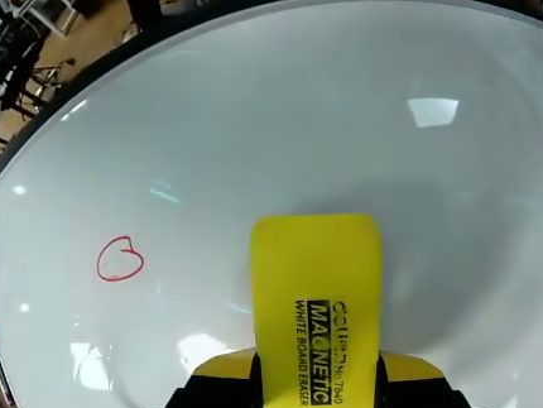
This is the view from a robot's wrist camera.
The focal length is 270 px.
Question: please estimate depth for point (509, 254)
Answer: Approximately 9.8 centimetres.

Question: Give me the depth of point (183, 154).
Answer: Approximately 14.5 centimetres.

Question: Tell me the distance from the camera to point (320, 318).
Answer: Approximately 8.2 centimetres.

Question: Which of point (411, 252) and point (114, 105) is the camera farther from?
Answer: Point (114, 105).

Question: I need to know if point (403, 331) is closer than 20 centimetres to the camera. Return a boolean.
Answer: True

